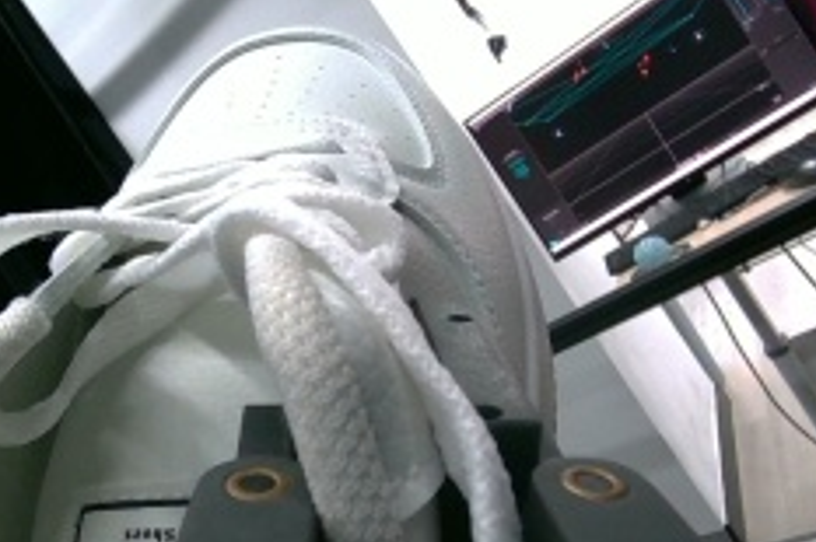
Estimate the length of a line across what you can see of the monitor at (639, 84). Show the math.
Real size ≈ 34.7 cm
Opposite edges: (603, 28), (697, 175)
Size in the image = √((697 − 603)² + (175 − 28)²) = 174 px
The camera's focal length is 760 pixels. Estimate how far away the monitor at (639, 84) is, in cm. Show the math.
Depth = focal length × real size ÷ size in the image = 760 × 34.7 ÷ 174 = 151.6 cm
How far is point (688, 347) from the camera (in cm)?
217.7
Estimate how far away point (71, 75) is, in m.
1.88
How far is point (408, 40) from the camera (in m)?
1.61
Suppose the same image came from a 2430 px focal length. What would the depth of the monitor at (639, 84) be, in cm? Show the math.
Depth = focal length × real size ÷ size in the image = 2430 × 34.7 ÷ 174 = 484.6 cm
